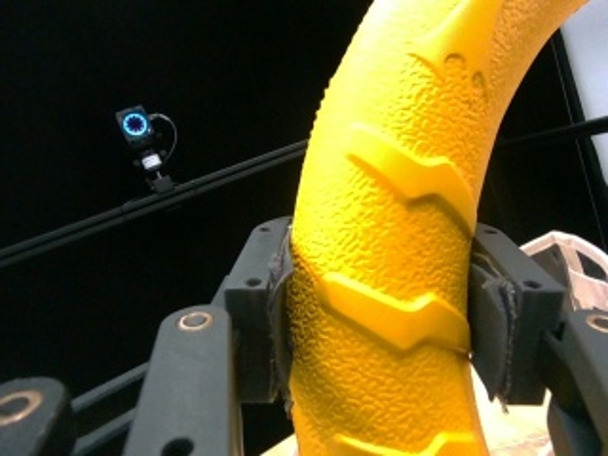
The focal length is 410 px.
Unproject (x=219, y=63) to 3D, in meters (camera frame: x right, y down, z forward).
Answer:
(-0.234, -0.461, 1.178)

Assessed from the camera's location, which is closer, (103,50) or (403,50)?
(403,50)

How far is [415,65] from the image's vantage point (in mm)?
74

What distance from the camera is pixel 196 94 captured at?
1.17 metres

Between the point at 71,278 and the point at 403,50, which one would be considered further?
the point at 71,278

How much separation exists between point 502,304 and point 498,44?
0.161 ft

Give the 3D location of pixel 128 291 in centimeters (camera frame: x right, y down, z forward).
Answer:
(-46.8, 17.1, 115.1)

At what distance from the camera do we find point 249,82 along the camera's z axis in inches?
47.48

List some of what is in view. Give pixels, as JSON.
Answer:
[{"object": "pouch", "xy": [586, 272]}]

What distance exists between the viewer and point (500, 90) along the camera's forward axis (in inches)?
3.08

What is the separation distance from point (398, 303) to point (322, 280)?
0.01m

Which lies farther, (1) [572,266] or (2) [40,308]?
(2) [40,308]

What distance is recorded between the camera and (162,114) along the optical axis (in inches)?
44.96

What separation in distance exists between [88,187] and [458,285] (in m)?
1.18

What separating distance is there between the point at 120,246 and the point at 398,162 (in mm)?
1169

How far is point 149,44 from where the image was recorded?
44.07 inches

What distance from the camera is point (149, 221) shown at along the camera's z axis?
3.758ft

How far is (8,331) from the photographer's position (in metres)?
1.07
